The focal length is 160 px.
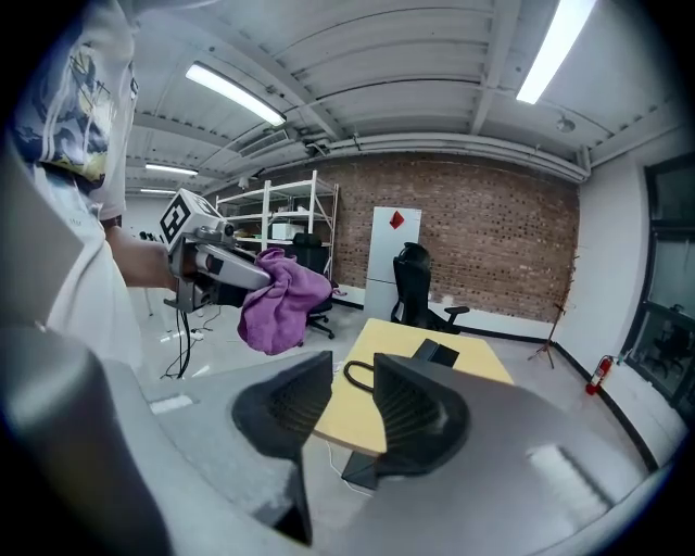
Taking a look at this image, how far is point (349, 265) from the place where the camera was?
2.633 m

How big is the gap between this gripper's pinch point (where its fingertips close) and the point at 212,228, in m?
0.234

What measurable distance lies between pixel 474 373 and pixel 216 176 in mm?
6079

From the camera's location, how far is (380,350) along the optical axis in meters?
0.564

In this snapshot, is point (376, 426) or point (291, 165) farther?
point (291, 165)

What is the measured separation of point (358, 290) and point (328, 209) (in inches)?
56.22

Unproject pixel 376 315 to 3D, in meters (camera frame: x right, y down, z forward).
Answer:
(0.314, 0.461, 1.924)

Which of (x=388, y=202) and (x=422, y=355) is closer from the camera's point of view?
(x=422, y=355)

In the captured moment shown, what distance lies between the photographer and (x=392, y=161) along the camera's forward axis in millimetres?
2070

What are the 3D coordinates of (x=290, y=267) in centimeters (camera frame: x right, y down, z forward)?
(-7.3, -1.1, 19.3)

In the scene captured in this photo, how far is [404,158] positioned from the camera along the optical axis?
1995mm

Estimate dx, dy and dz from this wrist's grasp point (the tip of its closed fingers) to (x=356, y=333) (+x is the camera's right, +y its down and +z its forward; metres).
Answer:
(0.088, 0.638, 1.823)

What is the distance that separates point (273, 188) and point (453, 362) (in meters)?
2.859

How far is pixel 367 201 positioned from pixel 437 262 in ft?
4.395

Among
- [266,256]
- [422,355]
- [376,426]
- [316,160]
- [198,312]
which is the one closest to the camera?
[266,256]

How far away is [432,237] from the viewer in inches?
81.15

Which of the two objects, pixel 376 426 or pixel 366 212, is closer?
pixel 376 426

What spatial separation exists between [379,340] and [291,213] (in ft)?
6.949

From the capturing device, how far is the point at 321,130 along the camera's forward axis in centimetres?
205.2

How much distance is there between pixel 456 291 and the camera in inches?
80.67

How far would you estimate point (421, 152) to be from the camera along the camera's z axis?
6.183 feet

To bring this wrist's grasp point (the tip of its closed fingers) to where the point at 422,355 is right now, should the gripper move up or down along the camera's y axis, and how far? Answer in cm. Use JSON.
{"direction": "down", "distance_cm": 17.9}

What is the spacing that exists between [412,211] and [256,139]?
9.883 feet

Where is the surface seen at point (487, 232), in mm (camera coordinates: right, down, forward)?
(1804, -582, 1758)

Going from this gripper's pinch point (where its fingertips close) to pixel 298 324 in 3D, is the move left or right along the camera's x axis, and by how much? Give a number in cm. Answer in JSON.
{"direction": "left", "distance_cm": 5.9}

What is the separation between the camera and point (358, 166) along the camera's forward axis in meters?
2.279

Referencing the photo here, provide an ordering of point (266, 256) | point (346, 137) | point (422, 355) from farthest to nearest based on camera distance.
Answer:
point (346, 137)
point (422, 355)
point (266, 256)
